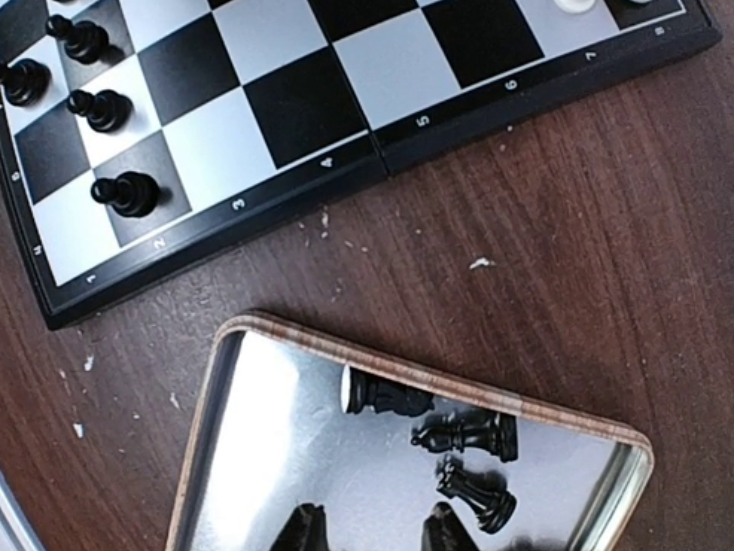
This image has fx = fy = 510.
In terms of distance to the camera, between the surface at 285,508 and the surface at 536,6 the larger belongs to the surface at 285,508.
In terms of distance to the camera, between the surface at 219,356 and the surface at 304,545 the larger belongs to the surface at 219,356.
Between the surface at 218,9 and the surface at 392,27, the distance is 61 mm.
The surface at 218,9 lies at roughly 153 mm from the camera.
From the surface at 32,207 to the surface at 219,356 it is 94 mm.
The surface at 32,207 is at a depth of 163 mm.
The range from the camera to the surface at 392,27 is 151 mm.
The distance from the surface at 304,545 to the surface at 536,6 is 167 mm.
